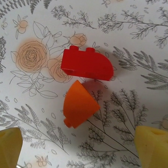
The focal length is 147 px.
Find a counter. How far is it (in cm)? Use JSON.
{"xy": [150, 33], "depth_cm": 15.9}
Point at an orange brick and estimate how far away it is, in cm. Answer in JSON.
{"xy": [80, 104], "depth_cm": 12.5}
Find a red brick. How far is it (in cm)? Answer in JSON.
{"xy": [86, 64], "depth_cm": 13.0}
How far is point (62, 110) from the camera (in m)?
0.157
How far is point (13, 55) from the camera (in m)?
0.176
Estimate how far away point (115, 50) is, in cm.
16.1
